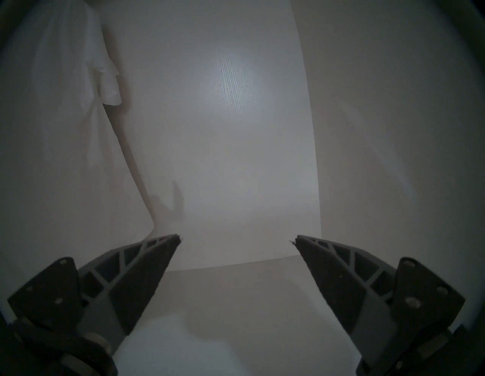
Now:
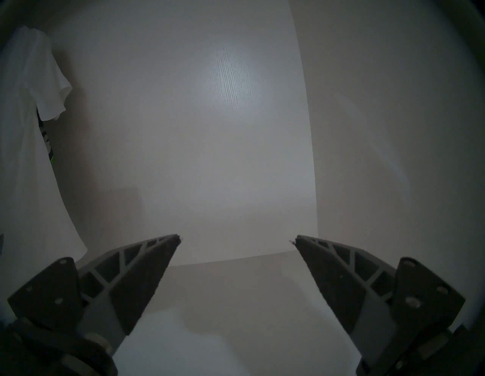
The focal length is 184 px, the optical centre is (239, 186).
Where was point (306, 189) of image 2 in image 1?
[309, 192]
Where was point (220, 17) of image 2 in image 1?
[223, 21]
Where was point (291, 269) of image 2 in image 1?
[294, 273]
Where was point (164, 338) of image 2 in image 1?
[169, 343]
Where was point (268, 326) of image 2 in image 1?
[272, 330]
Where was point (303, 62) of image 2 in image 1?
[306, 67]
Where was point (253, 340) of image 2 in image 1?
[258, 345]
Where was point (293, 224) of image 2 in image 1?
[297, 228]
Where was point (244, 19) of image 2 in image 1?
[246, 24]
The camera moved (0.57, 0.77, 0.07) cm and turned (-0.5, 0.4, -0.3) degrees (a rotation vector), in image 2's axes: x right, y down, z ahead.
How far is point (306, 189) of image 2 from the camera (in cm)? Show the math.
Match in image 1: (309, 192)
Lens distortion: small
Without the rotation = (309, 192) rotated by (0.5, -0.4, 0.3) degrees = (307, 191)
Disparity in y = 191 - 189 = 2 px, too small to triangulate
Estimated depth ≈ 51.6 cm
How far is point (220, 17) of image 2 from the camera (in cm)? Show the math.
Match in image 1: (223, 21)
Lens distortion: too large to triangulate
Estimated depth ≈ 40.0 cm
